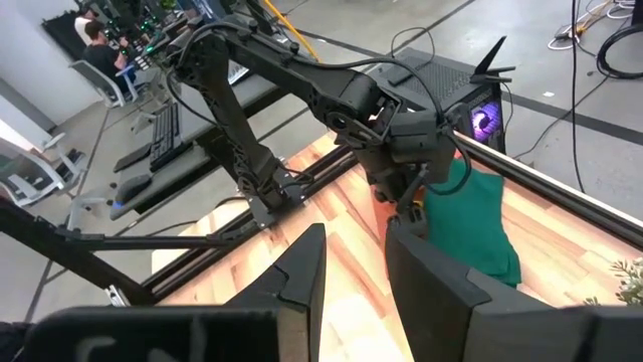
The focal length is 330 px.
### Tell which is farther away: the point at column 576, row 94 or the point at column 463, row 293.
point at column 576, row 94

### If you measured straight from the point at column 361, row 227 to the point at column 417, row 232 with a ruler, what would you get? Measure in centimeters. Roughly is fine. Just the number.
20

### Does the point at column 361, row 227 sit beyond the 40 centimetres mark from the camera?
Yes

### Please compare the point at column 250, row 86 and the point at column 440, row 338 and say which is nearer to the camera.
point at column 440, row 338

